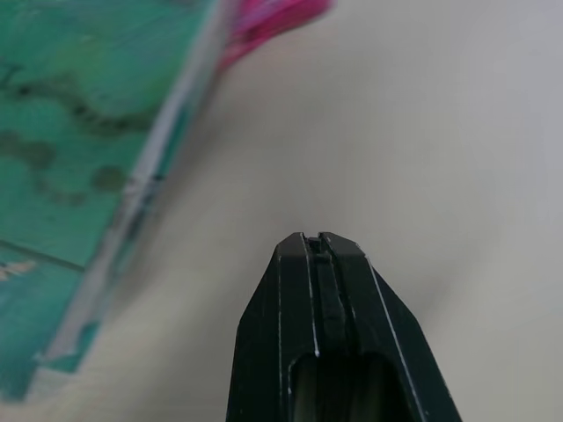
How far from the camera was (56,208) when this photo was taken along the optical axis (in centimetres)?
9.3

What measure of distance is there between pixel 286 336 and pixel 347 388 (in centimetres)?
1.4

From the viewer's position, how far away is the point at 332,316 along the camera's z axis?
6.2 centimetres

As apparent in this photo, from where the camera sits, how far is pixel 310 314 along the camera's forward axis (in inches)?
2.44

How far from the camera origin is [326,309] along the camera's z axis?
2.49 inches

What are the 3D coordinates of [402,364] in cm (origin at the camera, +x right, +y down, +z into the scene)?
(2.0, 2.5, 5.5)

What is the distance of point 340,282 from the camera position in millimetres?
68

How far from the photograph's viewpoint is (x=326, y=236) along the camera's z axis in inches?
3.40

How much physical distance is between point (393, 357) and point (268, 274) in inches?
1.09

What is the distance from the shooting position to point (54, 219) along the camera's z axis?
9.2 centimetres

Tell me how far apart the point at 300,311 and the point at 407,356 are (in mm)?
19

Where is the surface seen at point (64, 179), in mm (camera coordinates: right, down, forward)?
(-59, -9, 95)

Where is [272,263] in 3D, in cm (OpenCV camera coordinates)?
(-0.1, 1.1, 7.4)

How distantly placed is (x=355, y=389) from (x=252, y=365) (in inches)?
0.76

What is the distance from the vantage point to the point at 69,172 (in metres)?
0.096

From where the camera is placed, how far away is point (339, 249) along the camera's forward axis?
78 millimetres
